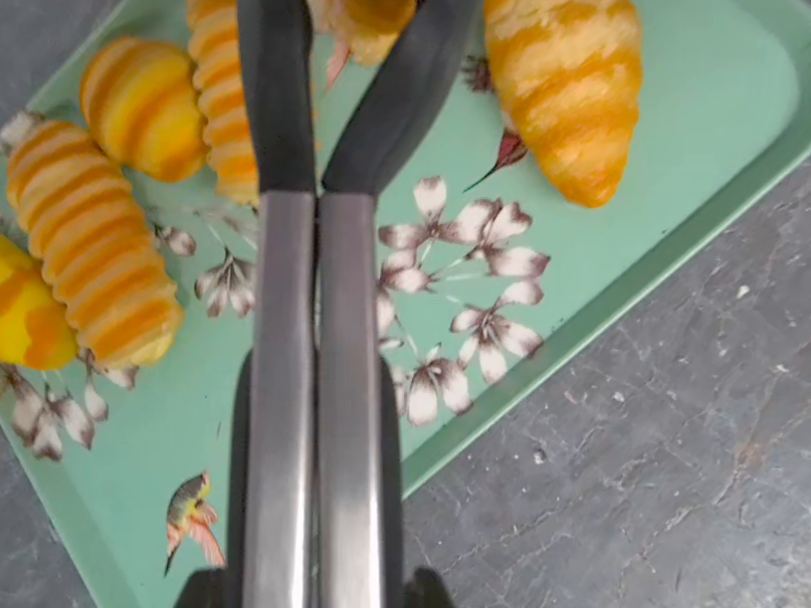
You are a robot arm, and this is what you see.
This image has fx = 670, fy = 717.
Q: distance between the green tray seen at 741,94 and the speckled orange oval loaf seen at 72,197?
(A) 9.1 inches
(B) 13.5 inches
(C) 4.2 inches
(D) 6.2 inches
B
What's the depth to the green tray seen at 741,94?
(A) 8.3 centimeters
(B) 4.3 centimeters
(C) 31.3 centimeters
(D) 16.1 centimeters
C
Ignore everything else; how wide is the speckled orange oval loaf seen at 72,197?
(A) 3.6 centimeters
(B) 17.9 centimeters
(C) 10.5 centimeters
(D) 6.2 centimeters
D
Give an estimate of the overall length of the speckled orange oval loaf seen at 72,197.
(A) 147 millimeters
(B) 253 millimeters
A
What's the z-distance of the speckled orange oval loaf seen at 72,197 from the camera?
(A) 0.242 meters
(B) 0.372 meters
B
